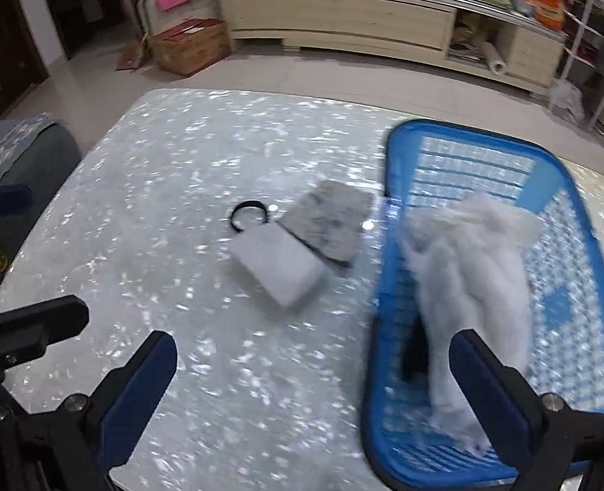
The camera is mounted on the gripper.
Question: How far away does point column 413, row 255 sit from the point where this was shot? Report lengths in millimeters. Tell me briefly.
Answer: About 217mm.

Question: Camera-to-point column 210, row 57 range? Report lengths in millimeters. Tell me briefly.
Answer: Roughly 1438mm from the viewpoint.

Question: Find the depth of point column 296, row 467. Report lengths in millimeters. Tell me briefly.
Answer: About 225mm.

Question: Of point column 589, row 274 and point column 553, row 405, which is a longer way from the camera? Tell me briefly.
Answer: That's point column 589, row 274.

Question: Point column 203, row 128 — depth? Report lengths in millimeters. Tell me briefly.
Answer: 465mm.

